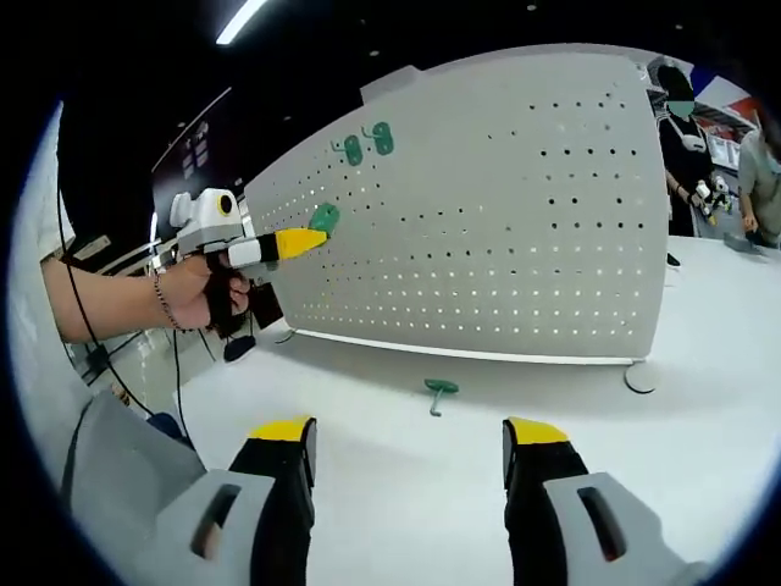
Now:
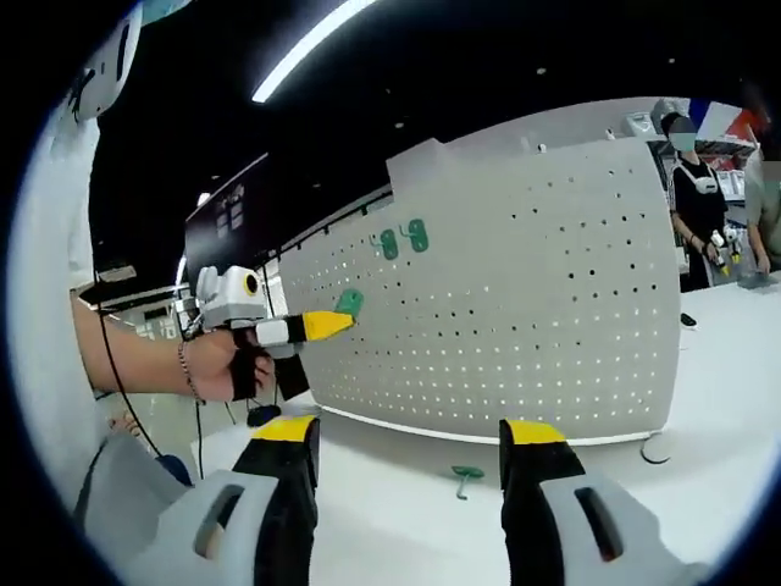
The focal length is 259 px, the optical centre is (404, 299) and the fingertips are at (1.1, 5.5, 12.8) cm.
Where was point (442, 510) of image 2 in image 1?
[422, 427]
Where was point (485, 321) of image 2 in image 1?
[458, 243]
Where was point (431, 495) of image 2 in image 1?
[411, 412]
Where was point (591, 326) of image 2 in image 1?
[571, 256]
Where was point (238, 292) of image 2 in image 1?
[212, 215]
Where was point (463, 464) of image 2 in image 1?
[436, 378]
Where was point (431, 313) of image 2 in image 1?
[403, 231]
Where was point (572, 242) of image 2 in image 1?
[554, 168]
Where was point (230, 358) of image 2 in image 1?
[204, 282]
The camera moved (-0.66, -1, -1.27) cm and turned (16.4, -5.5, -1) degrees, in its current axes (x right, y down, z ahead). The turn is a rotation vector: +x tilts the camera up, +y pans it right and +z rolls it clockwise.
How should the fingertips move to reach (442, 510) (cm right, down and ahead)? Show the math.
Same point in image 1: (422, 427)
Lens distortion: too large to triangulate
Depth ≈ 22.4 cm
Right of the camera ≈ 4.4 cm
Down from the camera ≈ 24.6 cm
Offset = (right, down, depth) − fingertips = (4.4, 24.6, 22.4) − (1.1, 5.5, 12.8) = (3.3, 19.1, 9.6) cm
Between the fingers? no
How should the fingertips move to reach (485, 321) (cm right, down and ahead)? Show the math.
Same point in image 1: (458, 243)
Lens distortion: small
Corrected for the turn = (458, 243) rotated by (-16.4, 5.5, 1) degrees = (484, 319)
Disparity in y = 319 − 321 = -2 px, too small to triangulate
Depth ≈ 31.3 cm
Right of the camera ≈ 10.1 cm
Down from the camera ≈ 2.7 cm
Offset = (right, down, depth) − fingertips = (10.1, 2.7, 31.3) − (1.1, 5.5, 12.8) = (9.0, -2.8, 18.5) cm
Between the fingers? no
